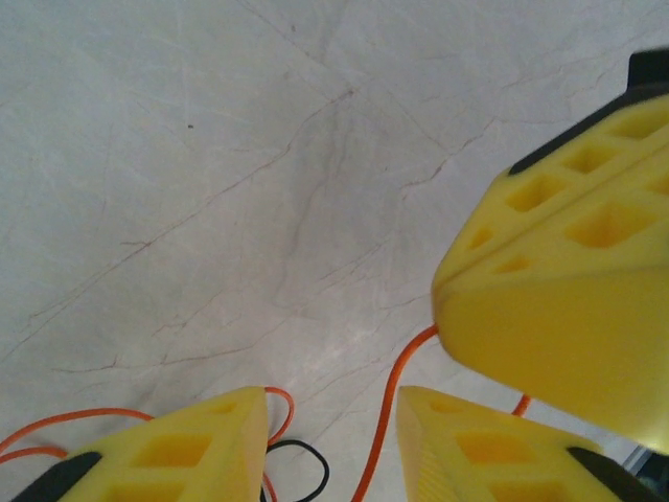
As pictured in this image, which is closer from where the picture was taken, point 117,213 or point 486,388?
point 117,213

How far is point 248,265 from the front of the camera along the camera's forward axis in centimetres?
14.7

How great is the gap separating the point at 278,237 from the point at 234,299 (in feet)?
0.090

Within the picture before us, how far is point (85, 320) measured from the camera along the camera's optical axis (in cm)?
12.5

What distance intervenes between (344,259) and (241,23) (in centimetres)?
9.3

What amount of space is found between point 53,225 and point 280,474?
11.9 cm

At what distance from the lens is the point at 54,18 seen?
0.117m

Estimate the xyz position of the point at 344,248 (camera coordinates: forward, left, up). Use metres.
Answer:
(0.165, -0.006, 0.002)

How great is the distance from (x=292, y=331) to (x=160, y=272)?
5.3 centimetres

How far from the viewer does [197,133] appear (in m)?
0.137

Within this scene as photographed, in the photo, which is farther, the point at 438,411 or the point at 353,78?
the point at 353,78

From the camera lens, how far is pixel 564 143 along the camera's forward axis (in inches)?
3.36

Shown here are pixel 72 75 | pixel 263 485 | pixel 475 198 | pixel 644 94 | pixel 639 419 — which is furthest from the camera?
pixel 475 198

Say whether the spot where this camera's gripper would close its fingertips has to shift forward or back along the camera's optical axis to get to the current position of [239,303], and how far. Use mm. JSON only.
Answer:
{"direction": "forward", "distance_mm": 54}

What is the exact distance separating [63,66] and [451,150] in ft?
0.497

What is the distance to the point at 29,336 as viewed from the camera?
118 mm

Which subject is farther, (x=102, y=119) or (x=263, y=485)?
(x=263, y=485)

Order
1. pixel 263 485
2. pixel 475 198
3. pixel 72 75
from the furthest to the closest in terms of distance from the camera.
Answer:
pixel 475 198 > pixel 263 485 > pixel 72 75

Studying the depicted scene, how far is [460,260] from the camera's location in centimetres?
7.5

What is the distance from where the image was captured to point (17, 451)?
0.387 ft

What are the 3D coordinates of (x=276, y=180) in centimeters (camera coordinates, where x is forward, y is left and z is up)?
(15.1, 1.9, 2.6)

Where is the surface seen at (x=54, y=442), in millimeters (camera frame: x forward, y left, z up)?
(122, 82, -57)

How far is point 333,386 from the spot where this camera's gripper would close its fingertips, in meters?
0.076

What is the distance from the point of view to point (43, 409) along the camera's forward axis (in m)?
0.121

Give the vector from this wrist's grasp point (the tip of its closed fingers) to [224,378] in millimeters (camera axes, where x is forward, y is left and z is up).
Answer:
(53, 38, -9)

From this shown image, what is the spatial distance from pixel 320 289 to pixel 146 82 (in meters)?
0.093

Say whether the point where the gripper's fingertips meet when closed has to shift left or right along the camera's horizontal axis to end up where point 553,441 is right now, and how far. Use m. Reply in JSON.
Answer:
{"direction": "right", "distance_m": 0.035}
